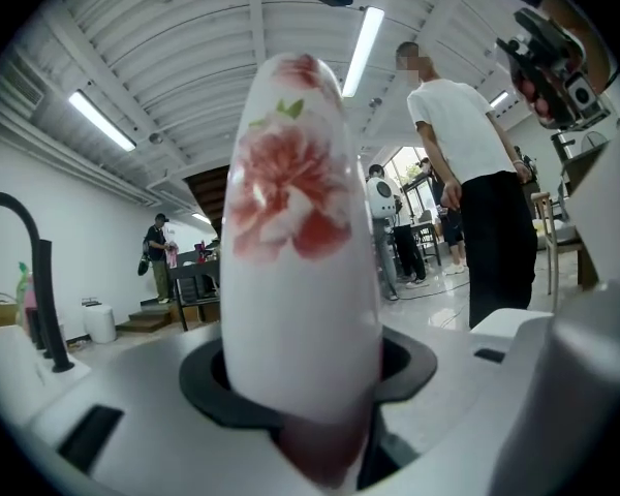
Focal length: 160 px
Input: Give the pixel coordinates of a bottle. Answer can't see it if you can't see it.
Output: (301, 236)
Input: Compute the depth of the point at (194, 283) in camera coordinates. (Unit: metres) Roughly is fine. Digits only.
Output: 2.1
